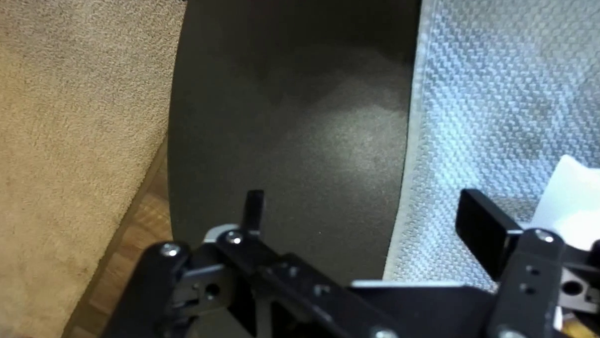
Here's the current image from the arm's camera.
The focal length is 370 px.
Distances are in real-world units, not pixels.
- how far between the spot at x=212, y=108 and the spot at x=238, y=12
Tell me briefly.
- Around 6.2 centimeters, point to point.
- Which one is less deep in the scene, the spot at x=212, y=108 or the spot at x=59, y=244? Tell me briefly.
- The spot at x=212, y=108.
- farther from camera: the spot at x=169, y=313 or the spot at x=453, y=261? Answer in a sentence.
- The spot at x=453, y=261 sits farther back.
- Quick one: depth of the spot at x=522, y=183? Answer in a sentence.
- That's 23.2 centimeters.
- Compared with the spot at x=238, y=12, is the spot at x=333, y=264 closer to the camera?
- No
